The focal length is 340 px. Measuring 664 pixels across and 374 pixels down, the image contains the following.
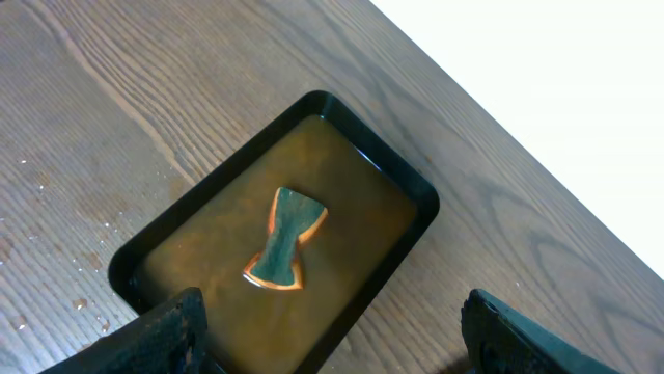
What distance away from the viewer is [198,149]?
1.158ft

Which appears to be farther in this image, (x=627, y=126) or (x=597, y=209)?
(x=597, y=209)

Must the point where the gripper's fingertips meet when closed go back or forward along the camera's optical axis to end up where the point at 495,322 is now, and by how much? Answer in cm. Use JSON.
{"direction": "back", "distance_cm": 1.8}

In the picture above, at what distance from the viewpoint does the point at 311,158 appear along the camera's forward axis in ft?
1.232

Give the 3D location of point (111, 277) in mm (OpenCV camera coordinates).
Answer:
(-176, 71, 263)

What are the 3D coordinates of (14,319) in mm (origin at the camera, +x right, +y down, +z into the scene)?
(-261, 107, 272)

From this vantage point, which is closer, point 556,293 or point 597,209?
point 556,293

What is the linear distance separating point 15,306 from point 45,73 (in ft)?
0.746

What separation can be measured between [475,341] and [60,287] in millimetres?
339

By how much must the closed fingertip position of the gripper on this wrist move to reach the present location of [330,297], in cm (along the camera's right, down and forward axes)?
(-0.3, 7.5, 23.9)

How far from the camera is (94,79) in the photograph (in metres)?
0.351

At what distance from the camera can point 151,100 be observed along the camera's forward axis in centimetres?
35.8

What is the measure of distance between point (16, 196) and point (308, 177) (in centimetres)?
26.8

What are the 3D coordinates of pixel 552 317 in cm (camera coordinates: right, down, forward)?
(25.3, 15.0, 38.8)

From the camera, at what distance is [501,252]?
1.309 feet

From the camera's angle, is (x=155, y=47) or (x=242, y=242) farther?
(x=155, y=47)

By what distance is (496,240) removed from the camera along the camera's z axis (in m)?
0.403

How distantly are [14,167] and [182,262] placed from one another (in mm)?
177

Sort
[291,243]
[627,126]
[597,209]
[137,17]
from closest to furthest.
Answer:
[291,243]
[627,126]
[137,17]
[597,209]

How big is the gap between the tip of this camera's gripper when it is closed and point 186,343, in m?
0.039

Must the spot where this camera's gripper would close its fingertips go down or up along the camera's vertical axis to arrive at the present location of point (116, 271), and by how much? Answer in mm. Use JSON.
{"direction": "down", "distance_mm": 34}

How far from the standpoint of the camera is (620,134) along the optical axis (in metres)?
0.360

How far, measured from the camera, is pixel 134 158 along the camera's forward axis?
335 millimetres

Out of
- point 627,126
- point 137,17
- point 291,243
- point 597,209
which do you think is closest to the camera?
point 291,243

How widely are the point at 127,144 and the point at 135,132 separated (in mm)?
16

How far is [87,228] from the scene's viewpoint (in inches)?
12.01

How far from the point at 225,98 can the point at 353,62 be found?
17.0 cm
